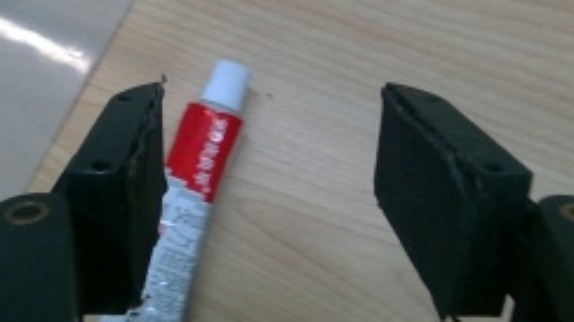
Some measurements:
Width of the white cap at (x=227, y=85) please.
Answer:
0.013 meters.
